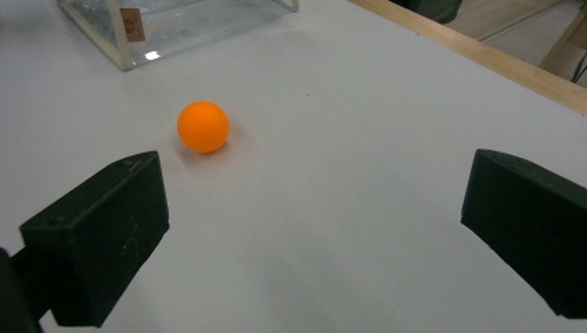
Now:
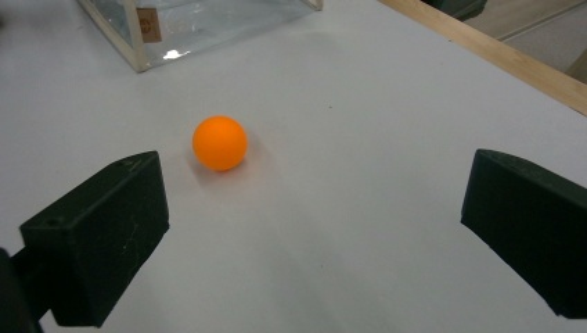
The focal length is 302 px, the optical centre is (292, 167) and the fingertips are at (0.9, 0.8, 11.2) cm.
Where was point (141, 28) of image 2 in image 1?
[125, 28]
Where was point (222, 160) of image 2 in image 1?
[206, 142]
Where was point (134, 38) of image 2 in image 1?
[119, 37]
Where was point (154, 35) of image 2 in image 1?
[138, 34]
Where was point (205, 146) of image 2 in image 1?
[189, 130]
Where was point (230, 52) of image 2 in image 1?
[211, 49]
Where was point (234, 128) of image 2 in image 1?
[217, 112]
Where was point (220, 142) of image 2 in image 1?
[204, 125]
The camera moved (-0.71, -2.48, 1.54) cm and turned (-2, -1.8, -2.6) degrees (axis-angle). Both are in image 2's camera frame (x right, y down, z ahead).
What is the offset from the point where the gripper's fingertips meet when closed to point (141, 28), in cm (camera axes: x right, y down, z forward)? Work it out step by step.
In image 1: (125, 28)
Lens distortion: small
With the camera's turn undone = (125, 28) rotated by (2, 1.8, 2.6) degrees = (141, 10)
Disparity in y = 10 - 28 = -18 px
Pixels from centre = 10 - 167 = -157 px
Depth = (focal length * move down - pixels from centre * move ahead) / disparity = (302 * (-2.48) - (-157) * 1.54) / (-18) = (-748.96 - (-241.78)) / (-18) = -507.18 / (-18) = 28.2 cm
Right of the camera ≈ -14.2 cm
Down from the camera ≈ -13.1 cm
Offset = (right, down, depth) - fingertips = (-14.2, -13.1, 28.2) - (0.9, 0.8, 11.2) = (-15.1, -13.9, 17.0) cm
Between the fingers? no
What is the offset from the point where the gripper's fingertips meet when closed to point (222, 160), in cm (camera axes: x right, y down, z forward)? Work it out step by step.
In image 1: (206, 142)
Lens distortion: small
With the camera's turn undone = (206, 142) rotated by (2, 1.8, 2.6) degrees = (217, 128)
Disparity in y = 128 - 160 = -32 px
Pixels from centre = 128 - 167 = -39 px
Depth = (focal length * move down - pixels from centre * move ahead) / disparity = (302 * (-2.48) - (-39) * 1.54) / (-32) = (-748.96 - (-60.06)) / (-32) = -688.9 / (-32) = 21.5 cm
Right of the camera = (x - centre x) * depth / focal length = (222 - 292) * 21.5 / 302 = -5.0 cm
Down from the camera = (y - centre y) * depth / focal length = (160 - 167) * 21.5 / 302 = -0.5 cm
Offset = (right, down, depth) - fingertips = (-5.0, -0.5, 21.5) - (0.9, 0.8, 11.2) = (-5.9, -1.3, 10.3) cm
Between the fingers? no
